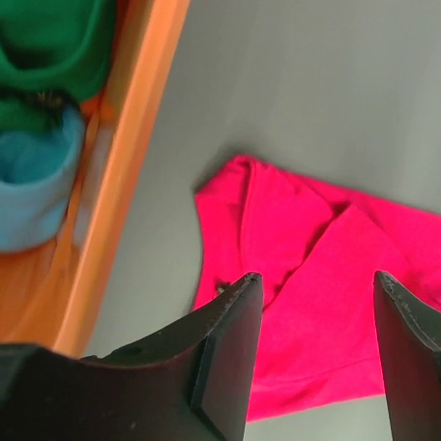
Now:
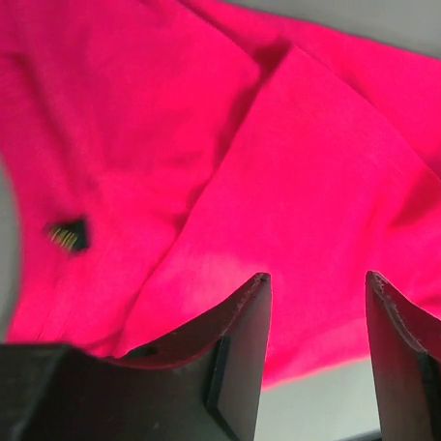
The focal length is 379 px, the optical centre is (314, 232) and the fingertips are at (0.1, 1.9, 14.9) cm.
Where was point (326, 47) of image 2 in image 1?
[365, 204]
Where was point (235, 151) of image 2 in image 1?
[314, 252]
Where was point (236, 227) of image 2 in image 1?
[305, 295]
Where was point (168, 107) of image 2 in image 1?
[288, 230]
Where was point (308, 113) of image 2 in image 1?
[352, 235]
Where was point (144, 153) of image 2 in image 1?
[272, 251]
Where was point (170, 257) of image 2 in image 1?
[269, 309]
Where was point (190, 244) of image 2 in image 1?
[280, 302]
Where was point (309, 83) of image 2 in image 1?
[355, 221]
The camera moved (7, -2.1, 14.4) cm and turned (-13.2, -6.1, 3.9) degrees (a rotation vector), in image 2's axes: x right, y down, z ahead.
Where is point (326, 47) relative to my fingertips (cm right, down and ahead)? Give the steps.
Same point in image 1: (365, 204)
Lens distortion: small
Without the rotation = (365, 204) rotated by (13.2, 6.1, -3.9) degrees = (405, 106)
Parallax in x = 405 − 326 = 79 px
Pixels from centre = 405 − 314 = 91 px
Depth = (focal length × move right − pixels from centre × move ahead) ÷ parallax = (379 × 7 − 91 × 14.4) ÷ 79 = (2653 − 1310.4) ÷ 79 = 1342.6 ÷ 79 = 17.0 cm
Right of the camera = (x − centre x) × depth ÷ focal length = (326 − 314) × 17.0 ÷ 379 = 0.5 cm
Down from the camera = (y − centre y) × depth ÷ focal length = (47 − 232) × 17.0 ÷ 379 = -8.3 cm
Offset = (right, down, depth) − fingertips = (0.5, -8.3, 17.0) − (0.1, 1.9, 14.9) = (0.4, -10.2, 2.1) cm
Between the fingers? no
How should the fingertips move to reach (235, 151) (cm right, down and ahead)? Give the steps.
Same point in image 1: (314, 252)
Lens distortion: small
Without the rotation = (314, 252) rotated by (13.2, 6.1, -3.9) degrees = (353, 162)
Parallax in x = 353 − 235 = 118 px
Pixels from centre = 353 − 314 = 39 px
Depth = (focal length × move right − pixels from centre × move ahead) ÷ parallax = (379 × 7 − 39 × 14.4) ÷ 118 = (2653 − 561.6) ÷ 118 = 2091.4 ÷ 118 = 17.7 cm
Right of the camera = (x − centre x) × depth ÷ focal length = (235 − 314) × 17.7 ÷ 379 = -3.7 cm
Down from the camera = (y − centre y) × depth ÷ focal length = (151 − 232) × 17.7 ÷ 379 = -3.8 cm
Offset = (right, down, depth) − fingertips = (-3.7, -3.8, 17.7) − (0.1, 1.9, 14.9) = (-3.8, -5.7, 2.8) cm
Between the fingers? no
